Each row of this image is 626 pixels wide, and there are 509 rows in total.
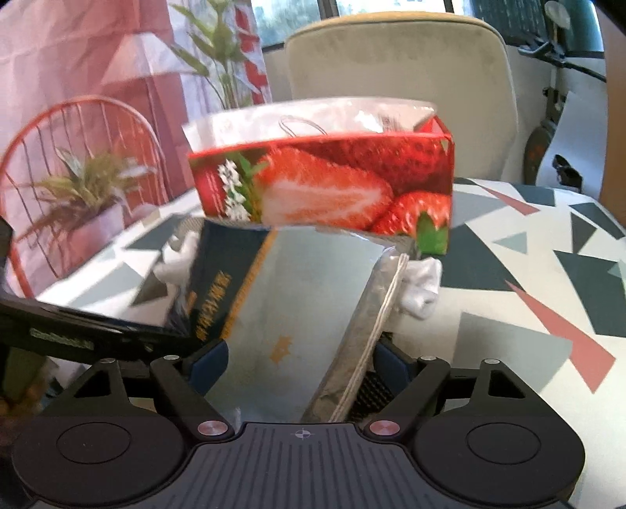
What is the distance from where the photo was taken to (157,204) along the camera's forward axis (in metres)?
0.627

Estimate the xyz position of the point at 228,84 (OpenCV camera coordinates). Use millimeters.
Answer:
(-214, -569, 729)

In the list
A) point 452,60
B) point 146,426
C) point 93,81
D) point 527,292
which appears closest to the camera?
point 146,426

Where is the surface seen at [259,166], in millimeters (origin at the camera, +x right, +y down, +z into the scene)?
(-44, -119, 311)

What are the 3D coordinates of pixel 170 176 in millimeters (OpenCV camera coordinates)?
(-319, -239, 646)

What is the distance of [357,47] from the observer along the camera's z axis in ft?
1.237

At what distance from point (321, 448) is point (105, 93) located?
689mm

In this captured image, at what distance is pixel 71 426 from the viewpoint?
0.044 m

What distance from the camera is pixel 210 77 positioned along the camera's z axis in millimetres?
666

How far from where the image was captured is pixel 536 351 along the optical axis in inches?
6.55

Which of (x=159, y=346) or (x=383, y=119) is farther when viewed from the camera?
(x=383, y=119)

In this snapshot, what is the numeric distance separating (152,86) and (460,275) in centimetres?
72.1

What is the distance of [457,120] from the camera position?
1.385ft

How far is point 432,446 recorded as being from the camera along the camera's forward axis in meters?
0.047

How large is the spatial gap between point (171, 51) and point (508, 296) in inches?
32.98

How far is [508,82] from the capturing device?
0.335 m

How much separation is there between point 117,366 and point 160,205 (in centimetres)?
65.7

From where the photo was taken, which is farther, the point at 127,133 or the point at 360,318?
the point at 127,133

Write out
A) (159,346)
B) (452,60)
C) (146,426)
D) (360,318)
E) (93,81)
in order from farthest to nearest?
(93,81), (452,60), (159,346), (360,318), (146,426)

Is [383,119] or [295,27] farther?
[295,27]

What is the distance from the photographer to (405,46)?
1.131ft

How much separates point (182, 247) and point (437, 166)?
0.988 ft

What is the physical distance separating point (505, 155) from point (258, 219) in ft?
1.784
